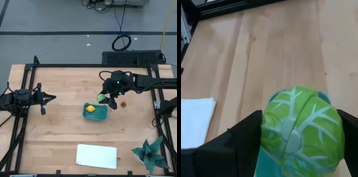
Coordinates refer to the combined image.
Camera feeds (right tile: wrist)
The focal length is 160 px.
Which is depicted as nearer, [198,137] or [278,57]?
[198,137]

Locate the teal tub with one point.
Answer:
(324,96)

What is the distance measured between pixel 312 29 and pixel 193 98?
1.157 feet

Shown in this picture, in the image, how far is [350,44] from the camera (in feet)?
1.138

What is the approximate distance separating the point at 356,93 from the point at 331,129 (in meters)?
0.257

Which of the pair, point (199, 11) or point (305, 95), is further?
point (199, 11)

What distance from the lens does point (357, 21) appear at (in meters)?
0.373

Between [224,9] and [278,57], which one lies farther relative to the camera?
[224,9]

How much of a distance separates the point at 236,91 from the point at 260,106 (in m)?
0.078

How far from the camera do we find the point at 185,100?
405mm

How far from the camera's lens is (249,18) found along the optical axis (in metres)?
0.515

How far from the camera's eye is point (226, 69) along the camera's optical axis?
0.435 m

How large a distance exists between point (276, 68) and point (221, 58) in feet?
0.582

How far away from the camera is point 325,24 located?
402mm

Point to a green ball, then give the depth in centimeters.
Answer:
(302,130), 7.6 centimeters

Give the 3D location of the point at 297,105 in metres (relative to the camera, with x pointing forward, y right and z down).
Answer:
(0.082, 0.015, 0.009)

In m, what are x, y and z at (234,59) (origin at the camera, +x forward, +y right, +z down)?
(0.445, -0.094, -0.080)

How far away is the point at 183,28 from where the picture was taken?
21.59 inches

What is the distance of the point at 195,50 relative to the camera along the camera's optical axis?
1.707 ft
